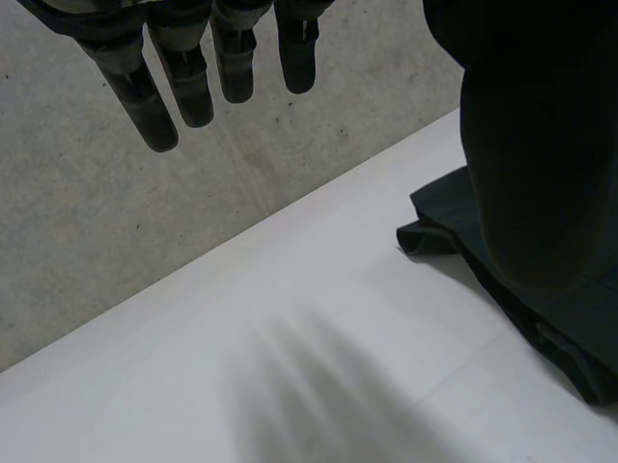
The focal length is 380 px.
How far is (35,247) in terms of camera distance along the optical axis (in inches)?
23.19

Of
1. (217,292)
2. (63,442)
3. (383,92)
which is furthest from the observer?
(383,92)

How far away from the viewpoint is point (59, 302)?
61.5cm

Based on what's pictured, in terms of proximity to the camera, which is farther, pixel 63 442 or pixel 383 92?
pixel 383 92

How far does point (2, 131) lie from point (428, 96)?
0.78 m

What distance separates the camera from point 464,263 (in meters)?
0.44

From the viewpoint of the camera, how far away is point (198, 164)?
2.175 feet

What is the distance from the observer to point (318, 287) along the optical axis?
1.585 ft

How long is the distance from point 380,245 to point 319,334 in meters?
0.17

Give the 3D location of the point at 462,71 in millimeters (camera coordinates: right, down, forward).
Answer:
(344, -369, 851)

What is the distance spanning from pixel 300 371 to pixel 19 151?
20.88 inches

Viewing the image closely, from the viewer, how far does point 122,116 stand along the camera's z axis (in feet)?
1.98

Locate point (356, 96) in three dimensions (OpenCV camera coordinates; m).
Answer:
(0.094, -0.277, 0.760)

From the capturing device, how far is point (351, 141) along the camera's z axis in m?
0.77

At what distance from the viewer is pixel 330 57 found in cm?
72.3

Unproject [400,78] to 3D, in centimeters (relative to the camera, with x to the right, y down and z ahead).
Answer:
(18.9, -32.8, 79.1)

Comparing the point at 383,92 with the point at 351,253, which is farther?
the point at 383,92

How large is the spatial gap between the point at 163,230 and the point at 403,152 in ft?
1.58

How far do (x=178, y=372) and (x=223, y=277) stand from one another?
0.18m

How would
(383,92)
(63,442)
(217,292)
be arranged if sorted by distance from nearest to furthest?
(63,442) < (217,292) < (383,92)

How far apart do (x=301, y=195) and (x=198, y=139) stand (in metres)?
0.22

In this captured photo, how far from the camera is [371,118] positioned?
0.78m
